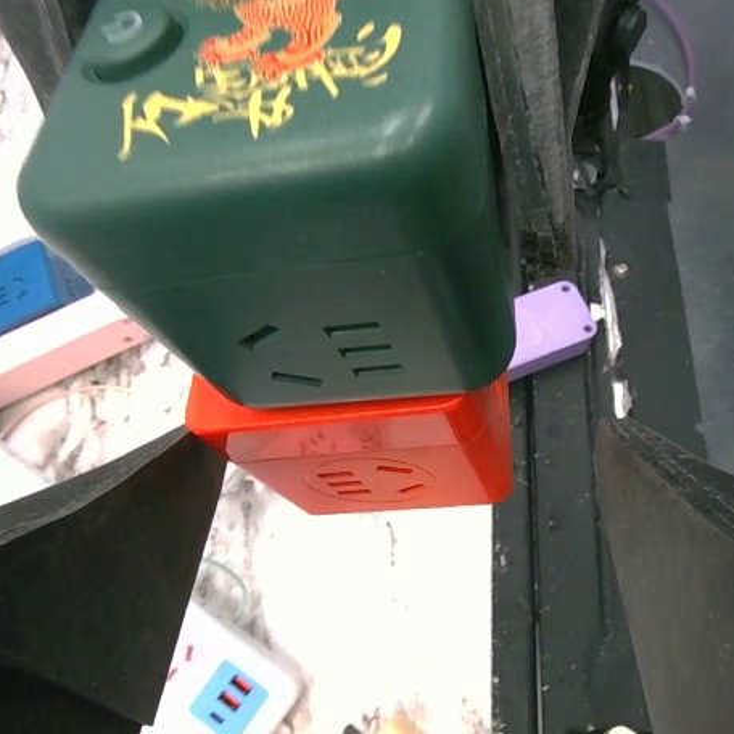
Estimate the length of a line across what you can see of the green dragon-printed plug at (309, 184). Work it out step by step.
True size: about 5.6 cm
Edge pixels: (20, 184), (494, 184)
Size in pixels = 494 - 20 = 474 px
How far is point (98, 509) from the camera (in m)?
0.09
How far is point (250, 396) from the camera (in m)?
0.11
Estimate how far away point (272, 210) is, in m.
0.07
